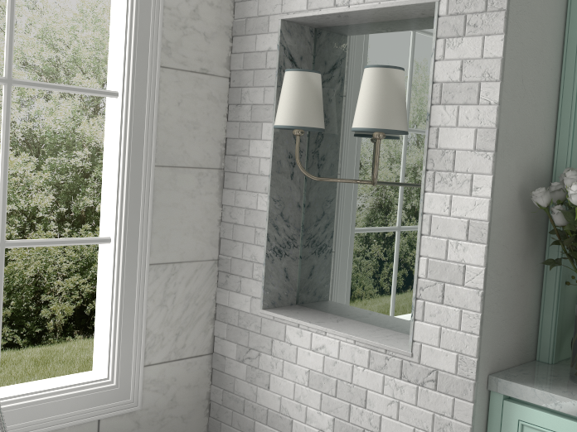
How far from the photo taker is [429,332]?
7.37 ft

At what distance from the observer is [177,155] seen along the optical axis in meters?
2.79

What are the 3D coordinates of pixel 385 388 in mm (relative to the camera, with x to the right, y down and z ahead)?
(312, 557, 2370)

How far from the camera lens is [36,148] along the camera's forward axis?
25.4ft

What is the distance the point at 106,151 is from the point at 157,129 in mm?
201

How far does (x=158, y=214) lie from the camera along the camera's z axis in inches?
108

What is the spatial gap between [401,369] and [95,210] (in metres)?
6.48

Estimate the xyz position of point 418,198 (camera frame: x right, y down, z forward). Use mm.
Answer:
(443, -61, 2489)

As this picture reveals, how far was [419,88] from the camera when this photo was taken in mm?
2480

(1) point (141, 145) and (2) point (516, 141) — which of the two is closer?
(2) point (516, 141)

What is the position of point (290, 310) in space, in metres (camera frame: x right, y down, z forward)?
(0.01, 0.36, 2.80)

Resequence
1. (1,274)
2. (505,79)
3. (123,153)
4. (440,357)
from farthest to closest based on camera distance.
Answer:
(123,153) > (1,274) > (440,357) > (505,79)

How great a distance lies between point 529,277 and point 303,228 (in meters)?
0.93

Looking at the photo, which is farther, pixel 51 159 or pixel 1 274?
pixel 51 159

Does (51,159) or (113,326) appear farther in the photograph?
(51,159)

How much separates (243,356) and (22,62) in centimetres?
570

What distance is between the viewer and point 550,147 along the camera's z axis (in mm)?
2312

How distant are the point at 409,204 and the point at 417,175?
104 millimetres

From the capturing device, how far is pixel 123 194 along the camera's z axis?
8.67ft

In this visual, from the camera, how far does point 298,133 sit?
8.45ft

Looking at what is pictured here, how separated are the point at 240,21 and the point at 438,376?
60.9 inches

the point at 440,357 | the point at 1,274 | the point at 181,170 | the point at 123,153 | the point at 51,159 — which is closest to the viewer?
the point at 440,357

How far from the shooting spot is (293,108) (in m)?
2.51
